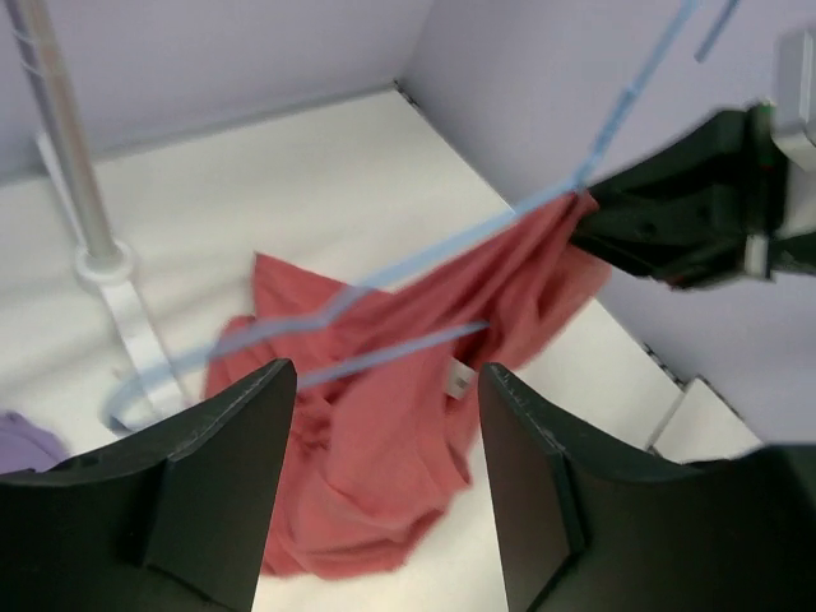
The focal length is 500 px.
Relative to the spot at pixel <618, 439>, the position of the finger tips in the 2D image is higher.
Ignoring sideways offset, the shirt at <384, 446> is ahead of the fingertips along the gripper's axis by 7 cm.
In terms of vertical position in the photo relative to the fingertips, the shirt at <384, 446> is further down.
